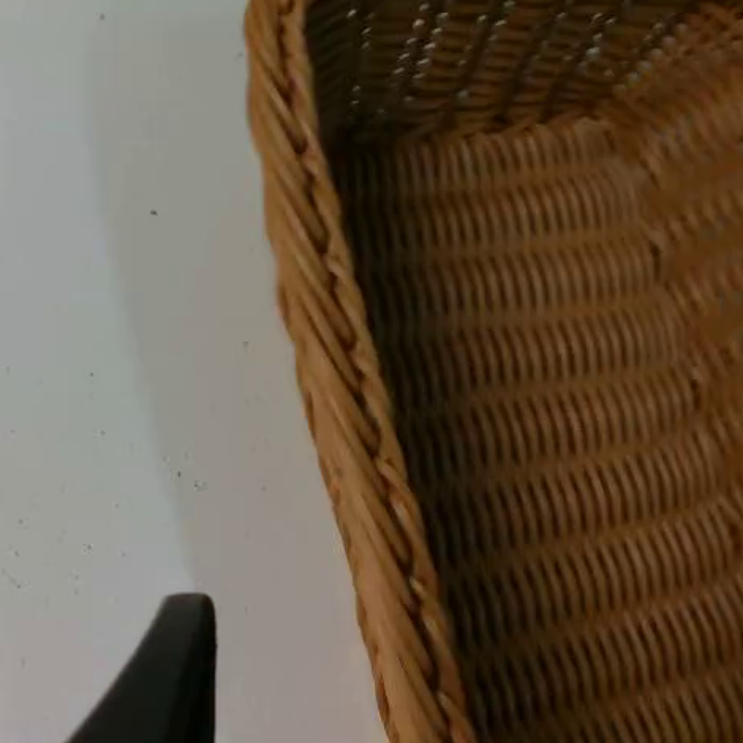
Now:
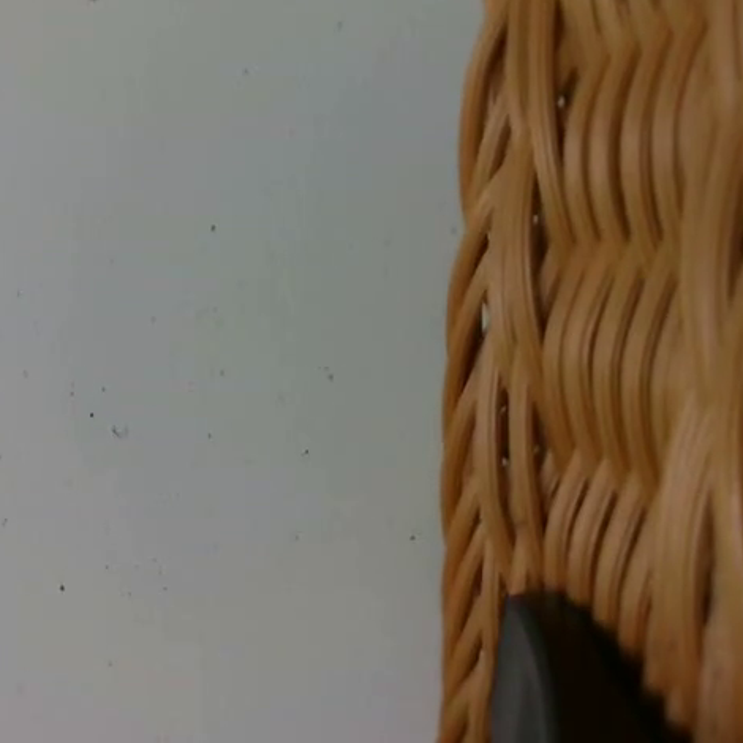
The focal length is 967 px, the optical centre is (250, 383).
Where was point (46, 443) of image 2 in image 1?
[154, 492]
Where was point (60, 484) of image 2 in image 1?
[166, 523]
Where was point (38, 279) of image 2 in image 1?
[142, 375]
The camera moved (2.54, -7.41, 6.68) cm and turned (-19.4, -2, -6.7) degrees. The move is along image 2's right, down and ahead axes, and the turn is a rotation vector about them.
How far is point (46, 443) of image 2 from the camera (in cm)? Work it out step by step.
Same point in image 1: (154, 492)
Lens distortion: small
With the camera's turn undone = (154, 492) rotated by (19.4, 2, 6.7) degrees = (194, 151)
Shift in y = 151 - 443 = -292 px
Pixels from centre = 151 - 383 = -232 px
Depth = (focal length * move down - pixels from centre * move ahead) / shift = (967 * (-7.41) - (-232) * 6.68) / (-292) = (-7165.47 - (-1549.76)) / (-292) = -5615.71 / (-292) = 19.2 cm
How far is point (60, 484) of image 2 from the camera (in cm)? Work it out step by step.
Same point in image 1: (166, 523)
Lens distortion: small
With the camera's turn undone = (166, 523) rotated by (19.4, 2, 6.7) degrees = (203, 184)
Shift in y = 184 - 484 = -300 px
Pixels from centre = 184 - 383 = -199 px
Depth = (focal length * move down - pixels from centre * move ahead) / shift = (967 * (-7.41) - (-199) * 6.68) / (-300) = (-7165.47 - (-1329.32)) / (-300) = -5836.15 / (-300) = 19.5 cm
